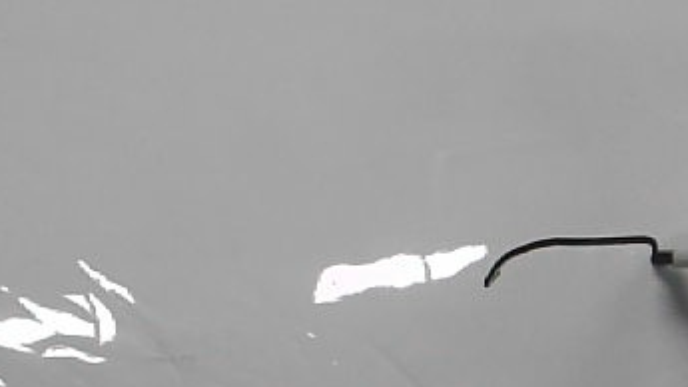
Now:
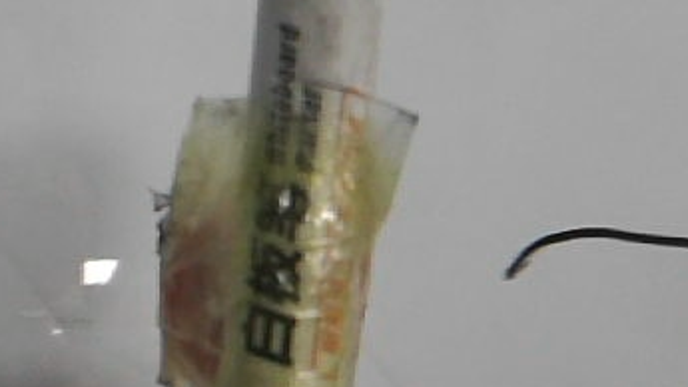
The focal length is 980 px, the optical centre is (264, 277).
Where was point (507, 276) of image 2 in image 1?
[485, 284]
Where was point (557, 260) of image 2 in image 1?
[523, 268]
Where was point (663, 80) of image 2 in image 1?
[587, 121]
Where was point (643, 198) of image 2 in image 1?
[583, 212]
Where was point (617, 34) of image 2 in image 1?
[547, 92]
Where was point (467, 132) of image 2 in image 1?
[445, 181]
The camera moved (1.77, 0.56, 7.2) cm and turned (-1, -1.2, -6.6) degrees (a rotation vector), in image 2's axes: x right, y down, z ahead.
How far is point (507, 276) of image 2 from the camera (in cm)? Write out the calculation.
Same point in image 1: (485, 284)
Lens distortion: small
Without the rotation = (485, 284) rotated by (1, 1.2, 6.6) degrees = (505, 294)
Shift in y = 294 - 276 = 18 px
Pixels from centre = 294 - 277 = 17 px
Depth = (focal length * move down - pixels from centre * move ahead) / shift = (980 * 0.56 - 17 * 7.2) / 18 = (548.8 - 122.4) / 18 = 426.4 / 18 = 23.7 cm
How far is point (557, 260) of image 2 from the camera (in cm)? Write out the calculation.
Same point in image 1: (523, 268)
Lens distortion: small
Without the rotation = (523, 268) rotated by (1, 1.2, 6.6) degrees = (545, 282)
Shift in y = 282 - 260 = 22 px
Pixels from centre = 282 - 277 = 5 px
Depth = (focal length * move down - pixels from centre * move ahead) / shift = (980 * 0.56 - 5 * 7.2) / 22 = (548.8 - 36) / 22 = 512.8 / 22 = 23.3 cm
